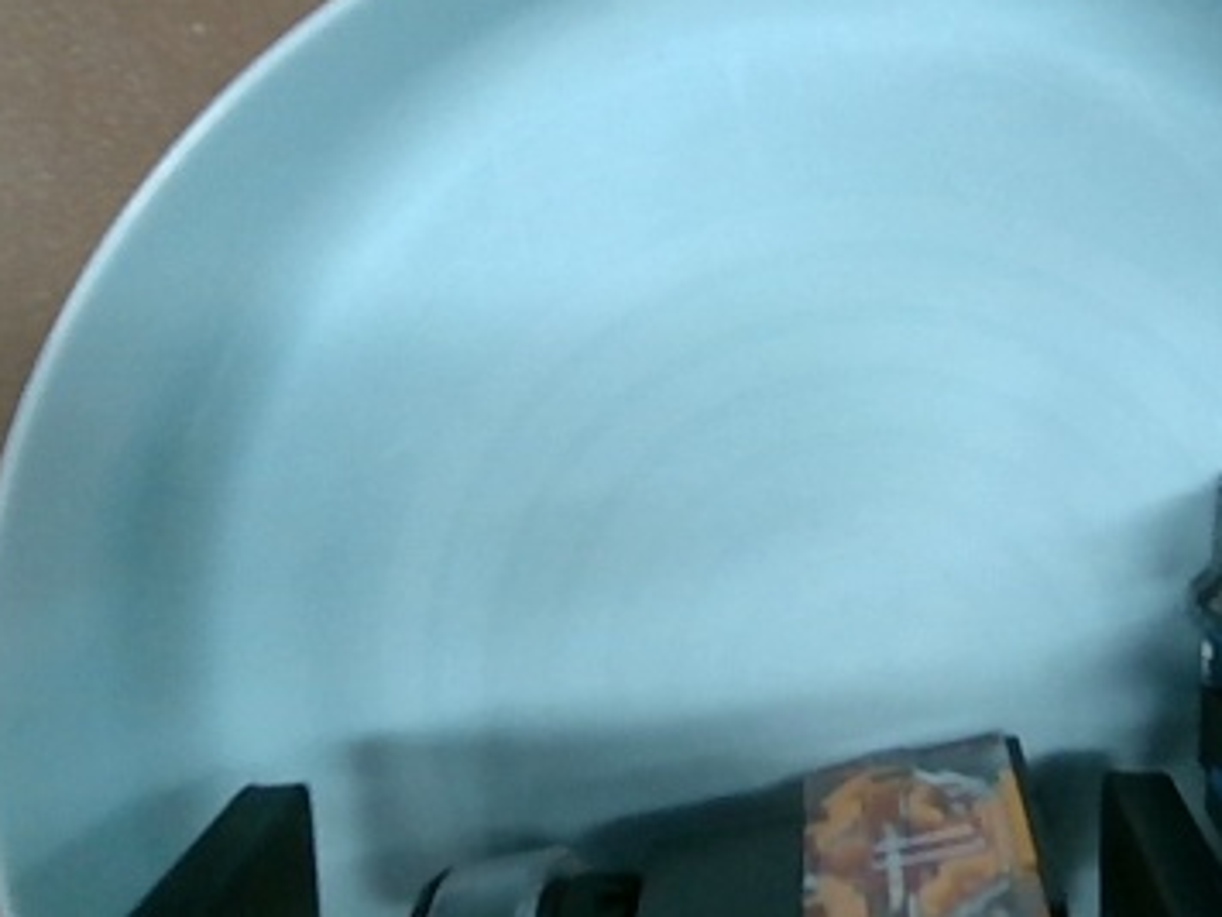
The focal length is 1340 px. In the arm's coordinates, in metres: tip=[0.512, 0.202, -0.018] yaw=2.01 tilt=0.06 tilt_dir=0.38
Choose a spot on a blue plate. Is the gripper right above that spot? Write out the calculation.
Blue plate: at (719, 149)
Going straight down, the gripper lands at: (717, 807)
Gap right in the picture ≈ 0.003 m
Gap up in the picture ≈ 0.081 m
Picture right, in the arm's axes = (cos(yaw), sin(yaw)) = (cos(2.01), sin(2.01)) = (-0.425, 0.905)
Picture up, in the arm's axes = (-sin(yaw), cos(yaw)) = (-0.905, -0.425)
Move = gap right × picture right + gap up × picture up = 0.003 × (-0.425, 0.905) + 0.081 × (-0.905, -0.425) = (-0.075, -0.032) m
Target = tip + move = (0.512, 0.202) + (-0.075, -0.032) = (0.437, 0.170) m
Distance to move = √((-0.075)² + (-0.032)²) = 0.082 m
Lined up (within 0.02 m)? 0.082 ≥ 0.02, so no
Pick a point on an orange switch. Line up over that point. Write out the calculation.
Orange switch: at (901, 904)
Going straight down, the gripper lands at: (717, 807)
Gap right in the picture ≈ 0.020 m
Gap up in the picture ≈ 0.009 m (as if seen from straight overhead; perspective puts the point's pixel below the landing spot)
Picture right, in the arm's axes = (cos(yaw), sin(yaw)) = (cos(2.01), sin(2.01)) = (-0.425, 0.905)
Picture up, in the arm's axes = (-sin(yaw), cos(yaw)) = (-0.905, -0.425)
Move = gap right × picture right + gap up × picture up = 0.020 × (-0.425, 0.905) + 0.009 × (-0.905, -0.425) = (-0.017, 0.014) m
Target = tip + move = (0.512, 0.202) + (-0.017, 0.014) = (0.495, 0.216) m
Distance to move = √((-0.017)² + 0.014²) = 0.022 m
Lined up already (within 0.02 m)? 0.022 ≥ 0.02, so no
